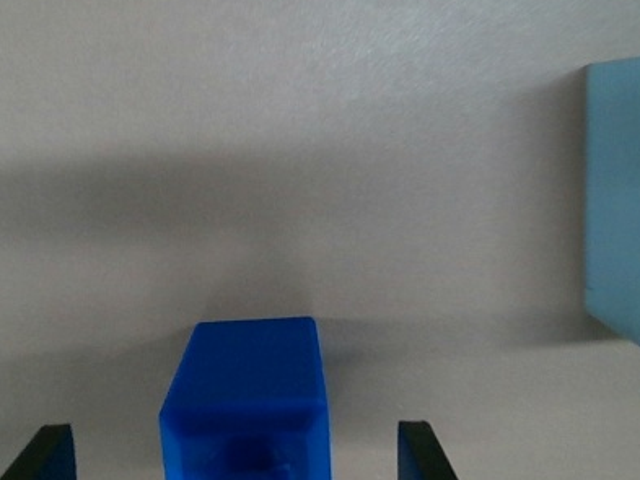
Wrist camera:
Prompt: Find which of pixel (598,15) and the small bright blue plastic block at (249,438) lies farther from the camera.
Response: pixel (598,15)

Prompt: Could you estimate how far pixel (318,261) is from the camera? A rough figure will do.
Response: 23 centimeters

Prompt: How far is pixel (20,137) from where the picture was taken? A rough figure will do.
Response: 21 centimeters

Prompt: Could you estimate how far pixel (51,399) is from the camera? A rough figure will do.
Response: 23 centimeters

